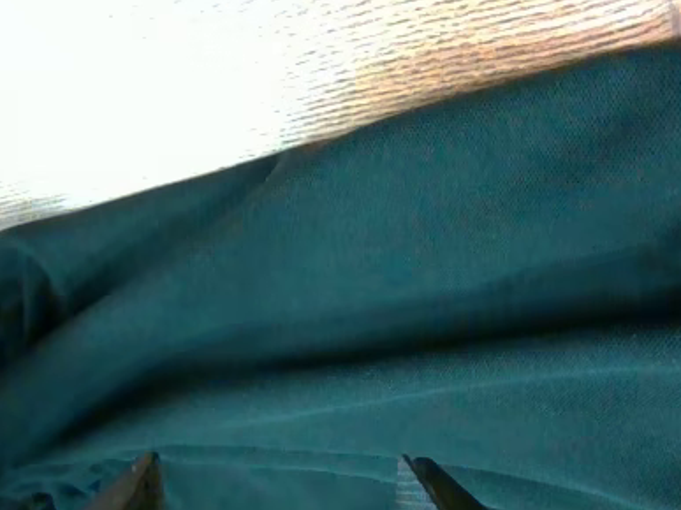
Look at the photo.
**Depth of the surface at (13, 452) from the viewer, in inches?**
9.6in

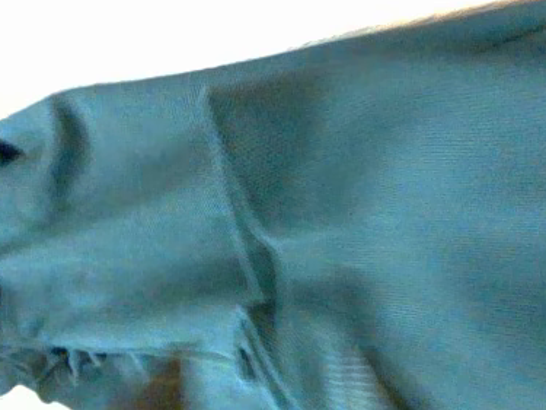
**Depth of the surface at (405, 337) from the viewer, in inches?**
6.2in

